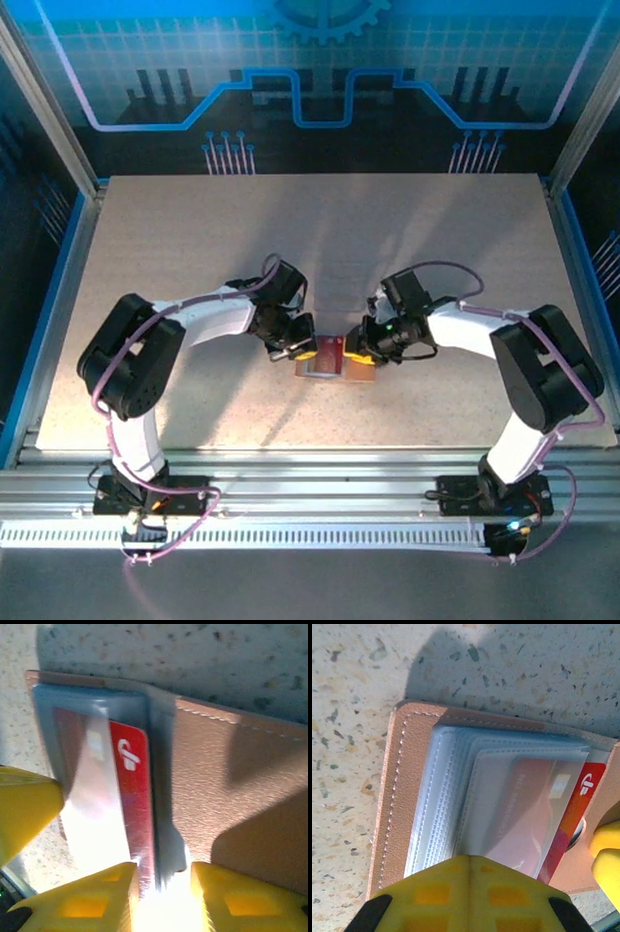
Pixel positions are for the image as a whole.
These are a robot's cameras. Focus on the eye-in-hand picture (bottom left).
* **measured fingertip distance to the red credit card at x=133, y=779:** 3.3 cm
